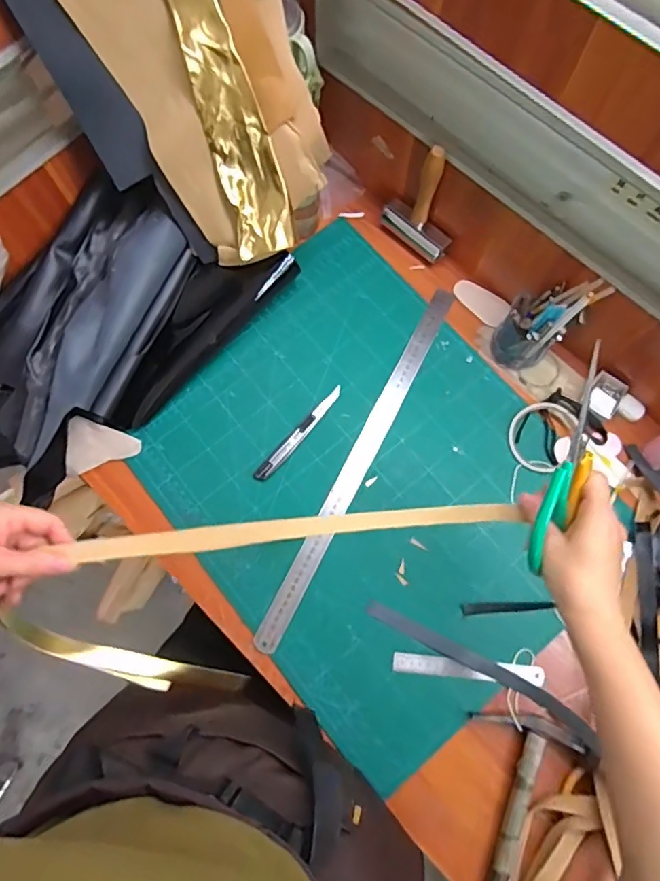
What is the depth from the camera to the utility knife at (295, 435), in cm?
67.8
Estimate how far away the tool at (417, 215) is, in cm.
68.4
